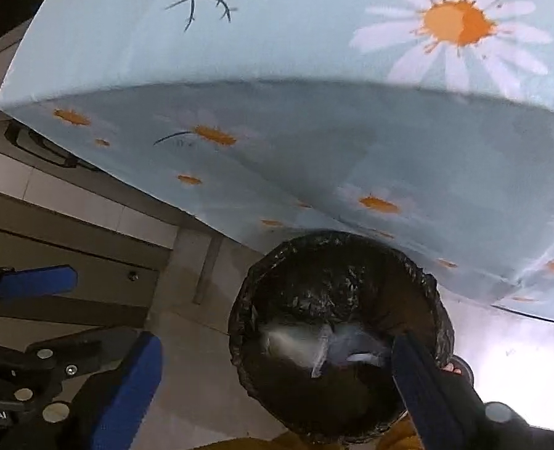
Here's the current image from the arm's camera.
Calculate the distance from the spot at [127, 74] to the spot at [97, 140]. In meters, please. About 0.139 m.
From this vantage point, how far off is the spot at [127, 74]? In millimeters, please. Roughly 141 mm.
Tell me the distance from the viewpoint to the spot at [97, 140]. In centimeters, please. Roughly 25.9 cm.
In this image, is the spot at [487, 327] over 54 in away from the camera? No.
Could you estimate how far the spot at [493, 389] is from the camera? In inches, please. Looks like 29.5 in.
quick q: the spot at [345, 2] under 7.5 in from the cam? Yes.
